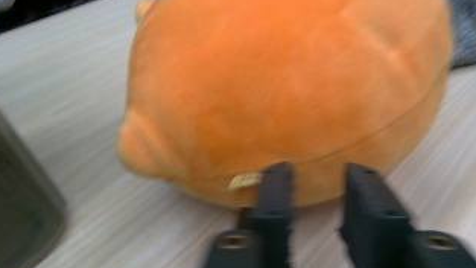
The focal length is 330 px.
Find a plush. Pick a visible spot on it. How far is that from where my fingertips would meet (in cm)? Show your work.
Where the fingertips would meet: pixel (318, 194), depth ≈ 11.2 cm
Plush: pixel (286, 84), depth ≈ 11.2 cm
Forward = object depth − fingertip depth = 11.2 − 11.2 = 0.0 cm
Right of the fingertips ≈ -1.1 cm
Down from the fingertips ≈ -3.7 cm
Total distance = √(forward² + right² + down²) = √(0.0² + (-1.1)² + (-3.7)²) = 3.9 cm
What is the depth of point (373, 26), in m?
0.12
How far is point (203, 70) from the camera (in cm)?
11.4
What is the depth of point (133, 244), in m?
0.16
